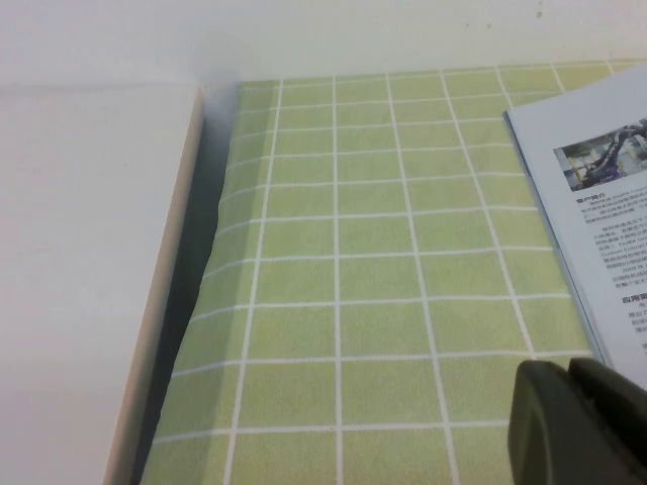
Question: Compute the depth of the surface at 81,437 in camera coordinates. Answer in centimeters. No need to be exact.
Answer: 29 cm

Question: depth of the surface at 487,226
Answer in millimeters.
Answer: 392 mm

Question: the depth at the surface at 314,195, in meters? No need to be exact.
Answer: 0.43 m

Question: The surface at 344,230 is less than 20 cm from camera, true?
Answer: No

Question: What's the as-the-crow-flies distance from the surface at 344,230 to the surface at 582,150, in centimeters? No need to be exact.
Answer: 18 cm

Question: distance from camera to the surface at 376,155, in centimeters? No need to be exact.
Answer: 47 cm

